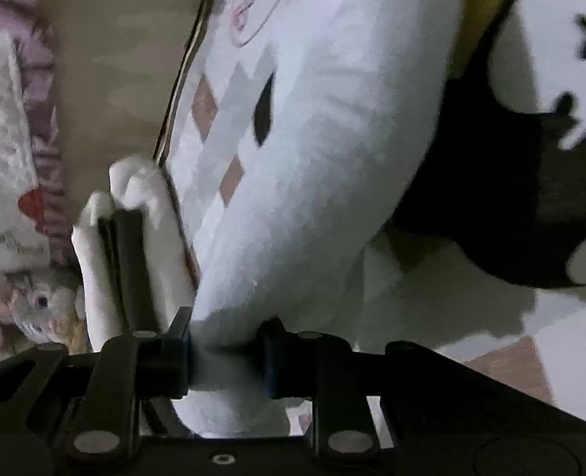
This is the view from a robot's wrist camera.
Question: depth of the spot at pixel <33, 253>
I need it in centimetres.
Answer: 84.3 centimetres

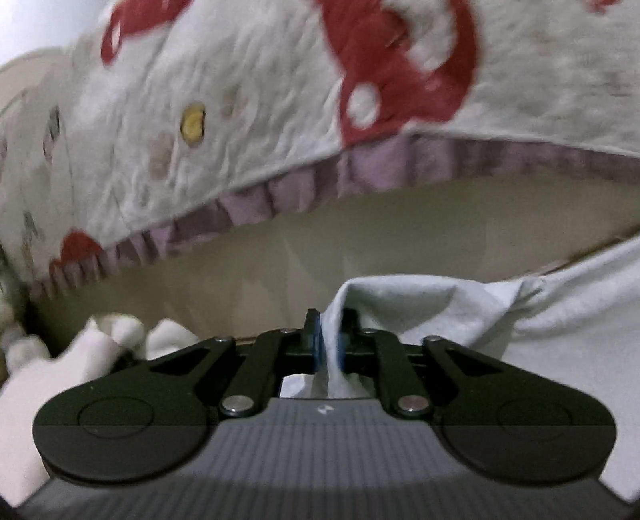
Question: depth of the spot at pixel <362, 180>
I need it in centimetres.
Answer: 24.9 centimetres

